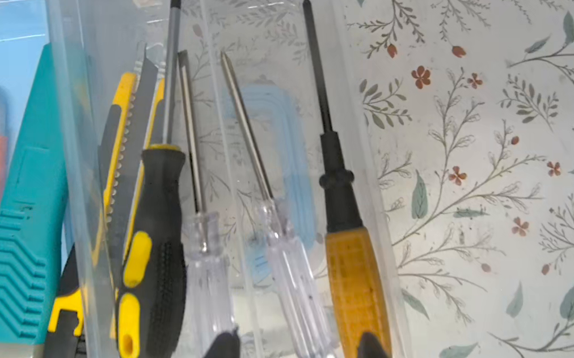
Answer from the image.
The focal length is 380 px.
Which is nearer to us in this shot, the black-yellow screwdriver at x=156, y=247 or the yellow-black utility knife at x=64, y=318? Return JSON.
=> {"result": "black-yellow screwdriver"}
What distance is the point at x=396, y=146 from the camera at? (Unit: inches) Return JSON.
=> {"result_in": 11.7}
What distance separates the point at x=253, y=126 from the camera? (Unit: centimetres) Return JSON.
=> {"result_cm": 29.0}
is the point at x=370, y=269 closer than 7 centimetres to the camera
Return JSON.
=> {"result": false}
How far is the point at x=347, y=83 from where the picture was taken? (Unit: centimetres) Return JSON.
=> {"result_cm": 29.4}
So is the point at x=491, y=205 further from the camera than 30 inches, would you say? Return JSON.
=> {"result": false}
